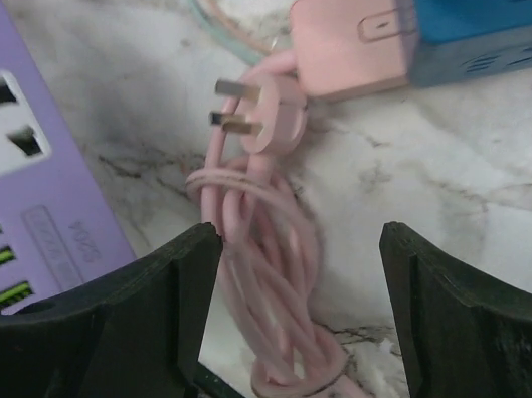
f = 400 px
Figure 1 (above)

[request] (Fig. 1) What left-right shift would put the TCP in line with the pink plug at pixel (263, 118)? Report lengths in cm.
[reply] Left by 1.7 centimetres
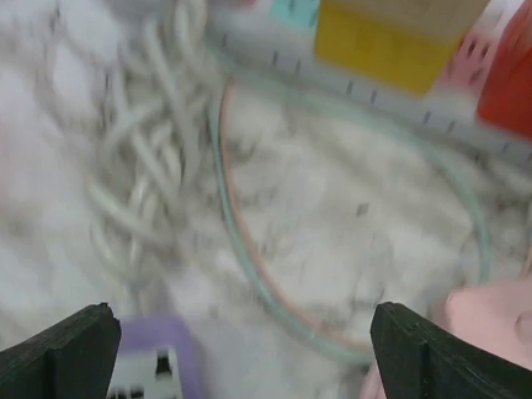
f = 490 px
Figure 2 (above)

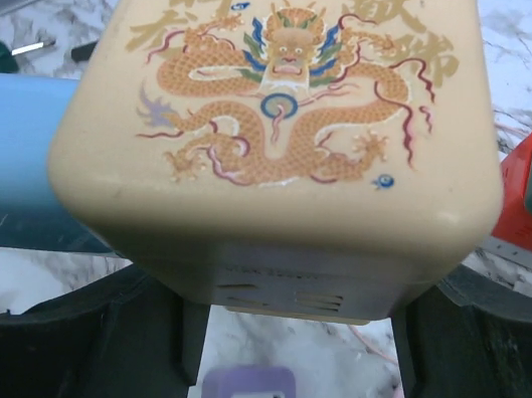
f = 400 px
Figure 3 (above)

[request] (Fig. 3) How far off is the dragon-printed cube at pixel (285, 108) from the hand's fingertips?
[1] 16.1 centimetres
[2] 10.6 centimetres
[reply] [2] 10.6 centimetres
